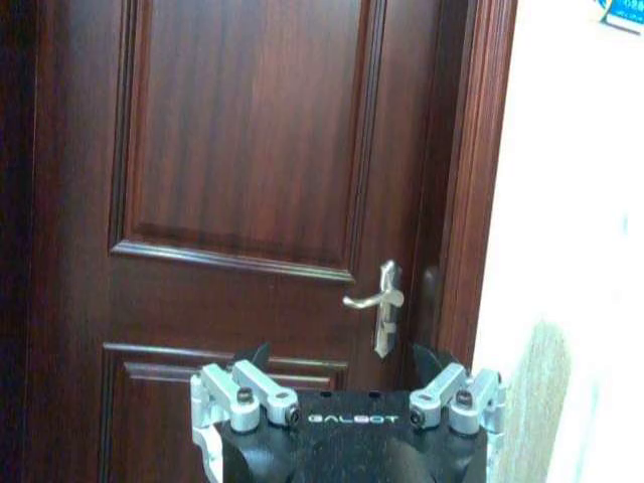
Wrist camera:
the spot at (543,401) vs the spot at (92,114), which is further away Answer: Between the spot at (543,401) and the spot at (92,114), the one lying at greater depth is the spot at (543,401).
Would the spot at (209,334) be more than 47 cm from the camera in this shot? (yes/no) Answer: Yes
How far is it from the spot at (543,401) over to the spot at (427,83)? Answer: The direct distance between the spot at (543,401) and the spot at (427,83) works out to 51 cm.
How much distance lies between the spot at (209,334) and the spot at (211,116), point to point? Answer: From the spot at (209,334) to the spot at (211,116) it is 30 cm.
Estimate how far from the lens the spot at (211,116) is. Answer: The spot at (211,116) sits 58 cm from the camera.
